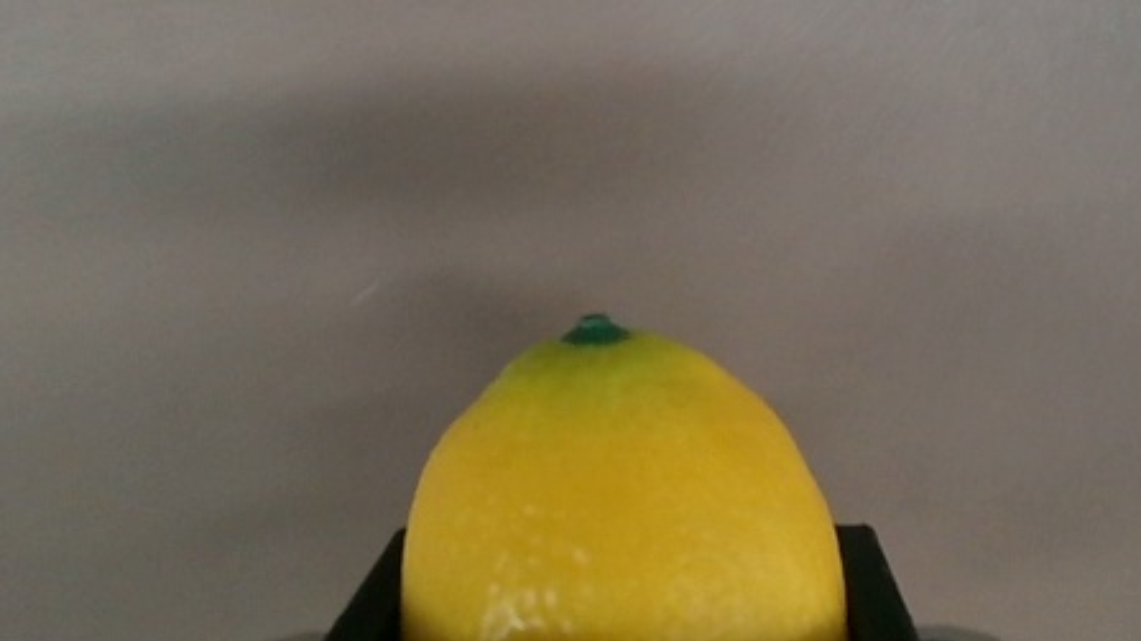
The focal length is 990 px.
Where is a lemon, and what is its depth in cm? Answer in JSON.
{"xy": [624, 611], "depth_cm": 11.0}
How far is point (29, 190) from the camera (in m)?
0.232
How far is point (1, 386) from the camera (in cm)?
24.1
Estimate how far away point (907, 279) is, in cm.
23.3
